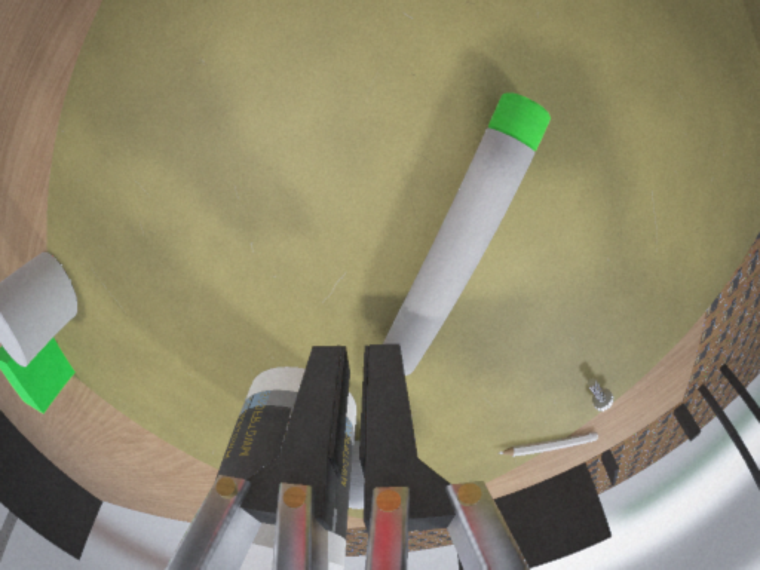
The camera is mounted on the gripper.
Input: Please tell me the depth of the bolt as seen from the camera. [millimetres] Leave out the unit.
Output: 141
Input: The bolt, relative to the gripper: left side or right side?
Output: right
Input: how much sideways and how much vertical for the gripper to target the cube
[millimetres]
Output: 264 left, 68 down
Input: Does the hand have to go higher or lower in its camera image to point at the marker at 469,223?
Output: up
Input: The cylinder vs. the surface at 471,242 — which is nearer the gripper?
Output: surface at 471,242
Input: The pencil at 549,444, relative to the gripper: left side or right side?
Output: right
